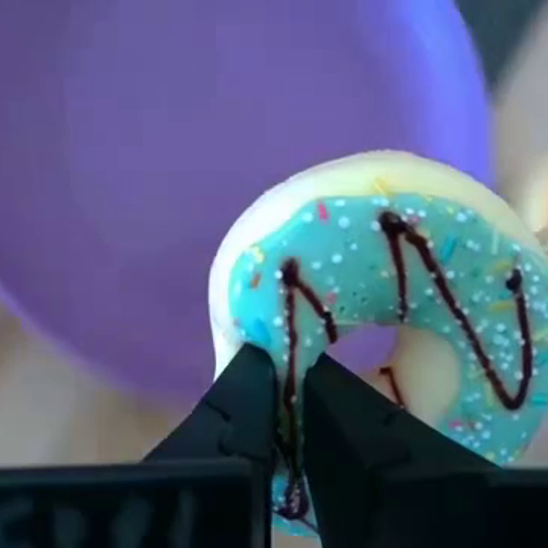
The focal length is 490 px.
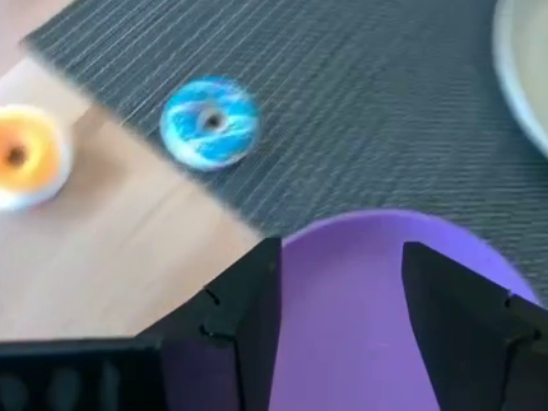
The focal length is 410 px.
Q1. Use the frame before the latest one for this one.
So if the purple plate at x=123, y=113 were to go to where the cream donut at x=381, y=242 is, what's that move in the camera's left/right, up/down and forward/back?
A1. Right 3 inches, then down 2 inches, then back 3 inches.

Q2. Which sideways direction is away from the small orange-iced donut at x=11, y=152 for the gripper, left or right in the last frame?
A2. Right.

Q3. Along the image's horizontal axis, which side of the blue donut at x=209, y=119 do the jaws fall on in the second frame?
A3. Right.

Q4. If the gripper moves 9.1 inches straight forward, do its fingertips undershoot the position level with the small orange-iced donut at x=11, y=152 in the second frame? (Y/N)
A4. N.

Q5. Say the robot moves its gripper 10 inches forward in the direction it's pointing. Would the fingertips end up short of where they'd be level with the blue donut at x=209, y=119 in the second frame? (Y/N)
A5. N.

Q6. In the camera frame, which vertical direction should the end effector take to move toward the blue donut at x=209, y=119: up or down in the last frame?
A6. Up.

